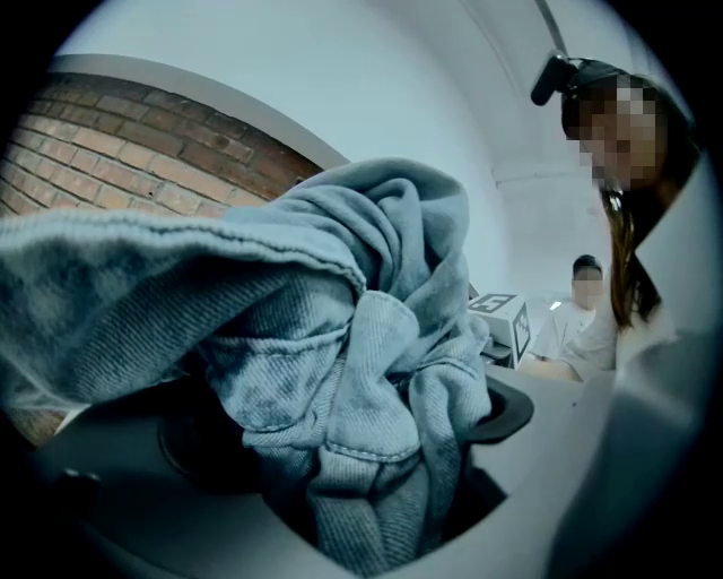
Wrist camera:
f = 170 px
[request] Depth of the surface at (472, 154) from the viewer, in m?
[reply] Estimated at 0.853 metres.
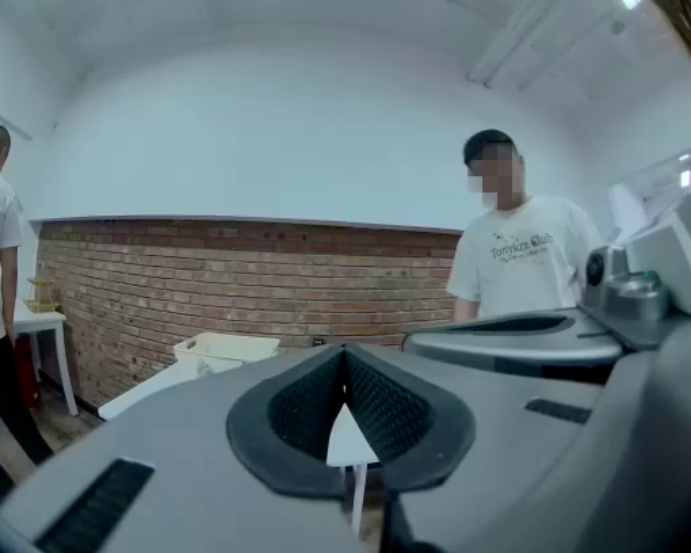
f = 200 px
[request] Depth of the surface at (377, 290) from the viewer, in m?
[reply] Estimated at 1.043 metres.
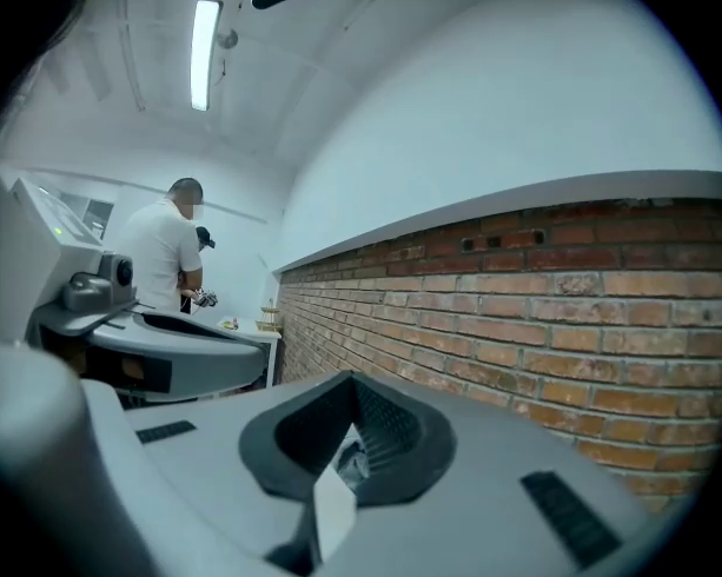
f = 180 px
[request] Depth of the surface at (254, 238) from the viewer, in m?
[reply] Estimated at 2.130 metres.
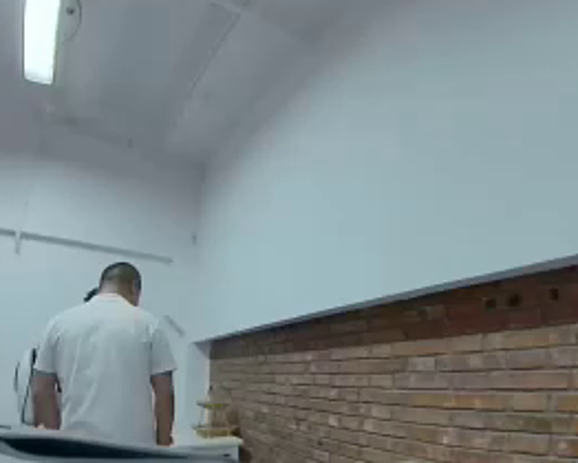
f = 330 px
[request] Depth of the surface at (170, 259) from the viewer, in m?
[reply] Estimated at 2.805 metres.
